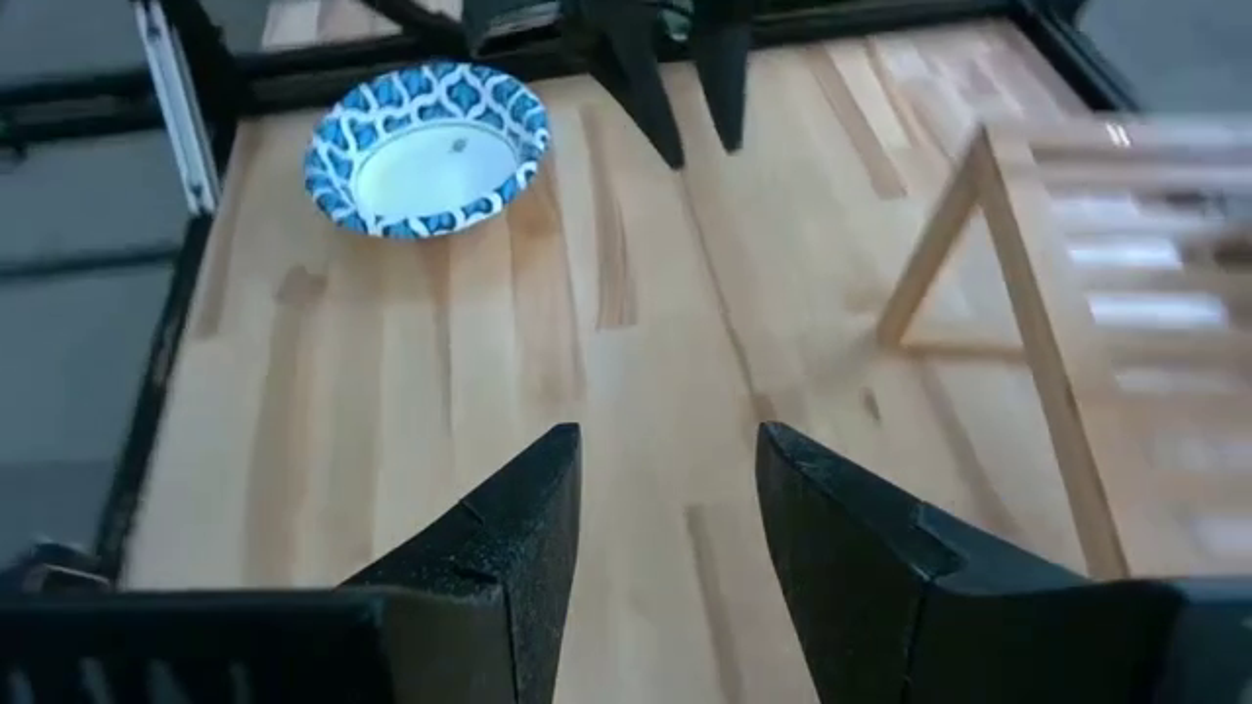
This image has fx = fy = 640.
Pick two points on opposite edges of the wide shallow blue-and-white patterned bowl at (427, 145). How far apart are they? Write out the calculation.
Real size ≈ 18.7 cm
Opposite edges: (306, 181), (547, 121)
Size in the image = √((547 − 306)² + (181 − 121)²) = 248 px
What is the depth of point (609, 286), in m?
0.46
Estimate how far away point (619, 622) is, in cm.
34.0
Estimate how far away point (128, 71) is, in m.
0.60
